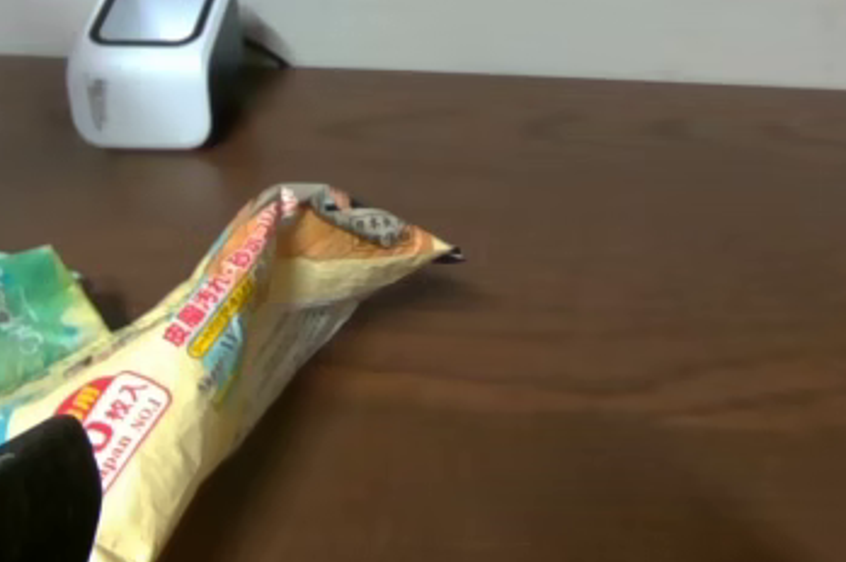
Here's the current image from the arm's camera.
(1) Is the yellow snack bag at 168,393 closer to the camera or farther from it than the white barcode scanner?
Solution: Closer
(2) Which way does the white barcode scanner need to move, left or right, to be horizontally centred in the photo?
Solution: Right
(3) Answer down or up: on screen, which way is the yellow snack bag at 168,393 from the white barcode scanner?
Solution: Down
(4) Quick check: is the yellow snack bag at 168,393 left or right of the hand in the frame?
Solution: Left
